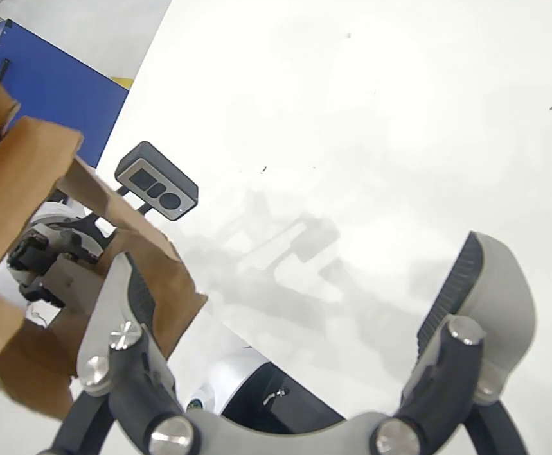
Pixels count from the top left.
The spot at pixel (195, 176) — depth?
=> 50.2 cm.
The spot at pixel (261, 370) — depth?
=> 74.7 cm.
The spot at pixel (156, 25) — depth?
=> 228.1 cm.
